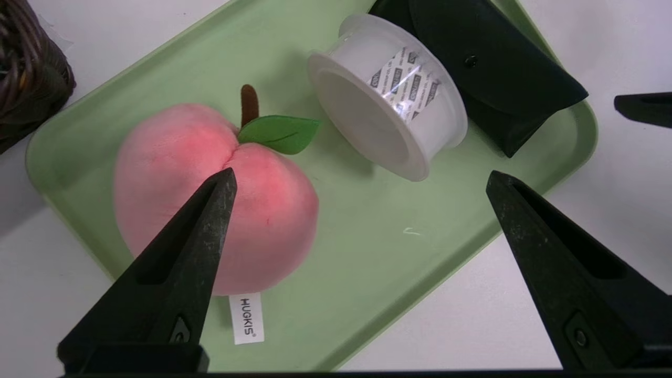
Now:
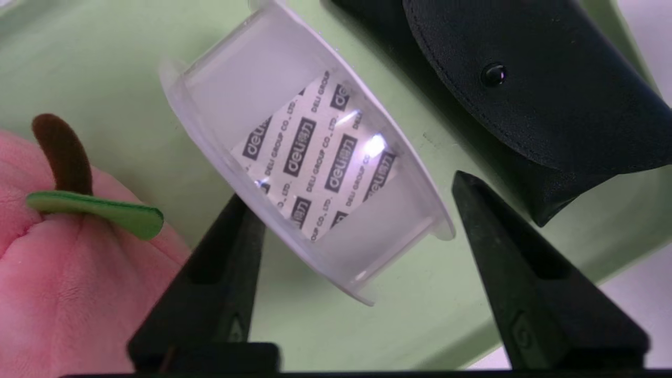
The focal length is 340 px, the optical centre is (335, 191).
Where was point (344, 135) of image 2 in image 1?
[415, 74]
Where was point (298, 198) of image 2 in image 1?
[397, 104]
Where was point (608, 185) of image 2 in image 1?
[548, 130]
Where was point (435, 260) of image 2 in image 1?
[447, 187]
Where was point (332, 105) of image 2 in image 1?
[408, 61]
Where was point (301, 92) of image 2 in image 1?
[393, 57]
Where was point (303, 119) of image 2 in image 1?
[396, 68]
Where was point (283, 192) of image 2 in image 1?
[390, 101]
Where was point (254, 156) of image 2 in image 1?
[375, 86]
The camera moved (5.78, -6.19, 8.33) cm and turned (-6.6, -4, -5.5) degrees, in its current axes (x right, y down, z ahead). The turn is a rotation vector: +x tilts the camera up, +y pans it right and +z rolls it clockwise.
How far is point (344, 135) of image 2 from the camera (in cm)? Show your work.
Same point in image 1: (415, 74)
Lens distortion: small
With the camera's turn undone = (415, 74) rotated by (6.6, 4, 5.5) degrees = (459, 35)
Parallax in x = 459 - 344 = 115 px
Pixels from centre = 459 - 335 = 124 px
Depth = (focal length · move right - pixels from centre · move ahead) / parallax = (340 · 5.78 - 124 · 8.33) / 115 = (1965.2 - 1032.92) / 115 = 932.28 / 115 = 8.1 cm
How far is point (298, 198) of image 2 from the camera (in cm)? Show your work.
Same point in image 1: (397, 104)
Lens distortion: small
With the camera's turn undone = (397, 104) rotated by (6.6, 4, 5.5) degrees = (435, 67)
Parallax in x = 435 - 298 = 137 px
Pixels from centre = 435 - 335 = 100 px
Depth = (focal length · move right - pixels from centre · move ahead) / parallax = (340 · 5.78 - 100 · 8.33) / 137 = (1965.2 - 833) / 137 = 1132.2 / 137 = 8.3 cm
